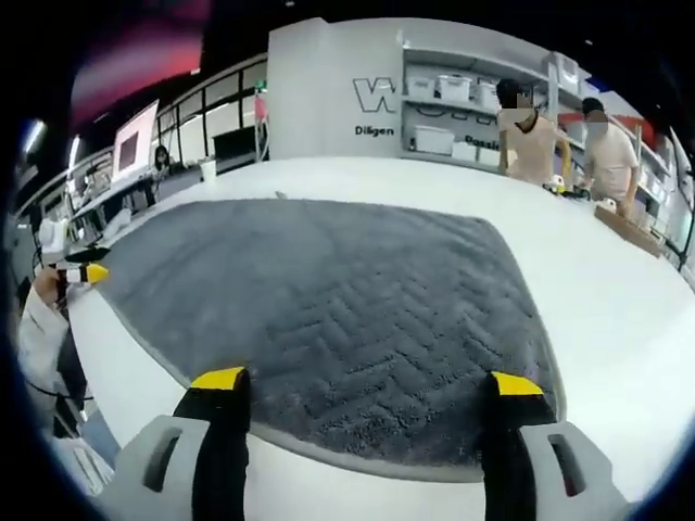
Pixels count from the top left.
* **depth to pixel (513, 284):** 17.7 cm
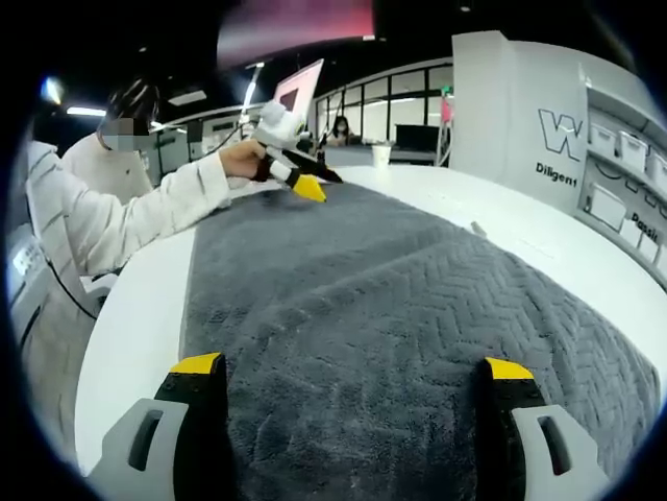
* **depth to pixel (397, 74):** 319.9 cm
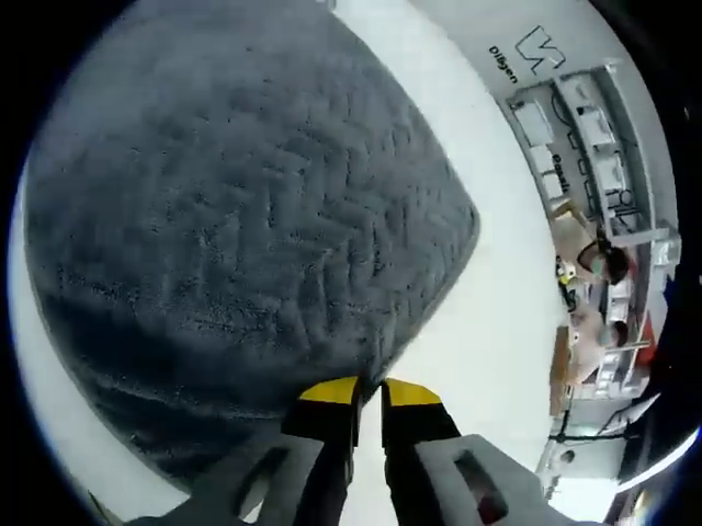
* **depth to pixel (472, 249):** 19.5 cm
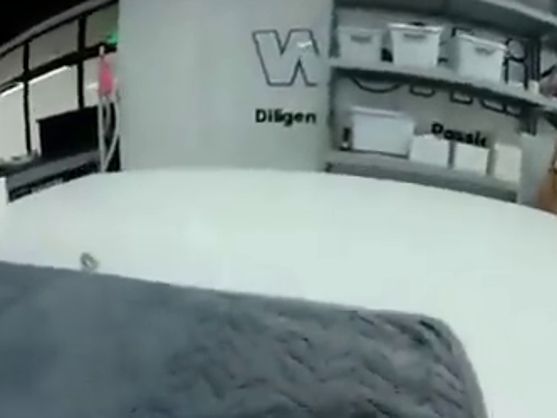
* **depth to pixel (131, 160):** 288.6 cm
